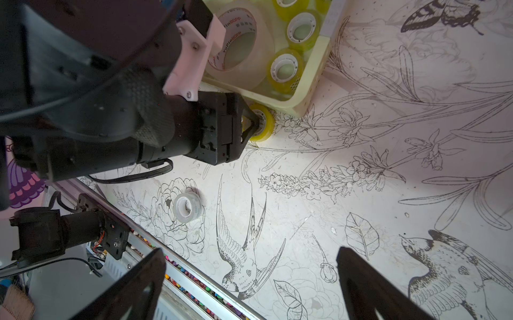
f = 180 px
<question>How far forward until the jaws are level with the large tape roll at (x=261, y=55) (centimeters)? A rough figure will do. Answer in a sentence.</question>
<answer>Counting only the direction the gripper points, the large tape roll at (x=261, y=55) is ahead of the jaw tips by 20 cm.</answer>
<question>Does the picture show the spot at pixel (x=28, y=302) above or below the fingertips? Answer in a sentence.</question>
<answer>The spot at pixel (x=28, y=302) appears below the fingertips in the picture.</answer>
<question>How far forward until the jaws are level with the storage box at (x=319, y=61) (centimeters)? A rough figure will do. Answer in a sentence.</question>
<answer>Counting only the direction the gripper points, the storage box at (x=319, y=61) is ahead of the jaw tips by 11 cm.</answer>
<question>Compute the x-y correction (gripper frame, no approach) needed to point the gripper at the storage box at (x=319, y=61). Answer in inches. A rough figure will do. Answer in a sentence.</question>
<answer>The gripper should go 2 in to the right and 3 in up.</answer>
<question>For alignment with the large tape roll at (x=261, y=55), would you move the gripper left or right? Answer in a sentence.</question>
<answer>Aligning the TCP with the large tape roll at (x=261, y=55) requires a shift to the right.</answer>
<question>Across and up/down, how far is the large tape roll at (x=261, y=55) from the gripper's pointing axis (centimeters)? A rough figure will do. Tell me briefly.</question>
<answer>Go 1 cm to the right and 9 cm up.</answer>
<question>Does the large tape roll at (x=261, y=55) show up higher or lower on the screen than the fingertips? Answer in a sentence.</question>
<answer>In the image, the large tape roll at (x=261, y=55) appears higher than the fingertips.</answer>
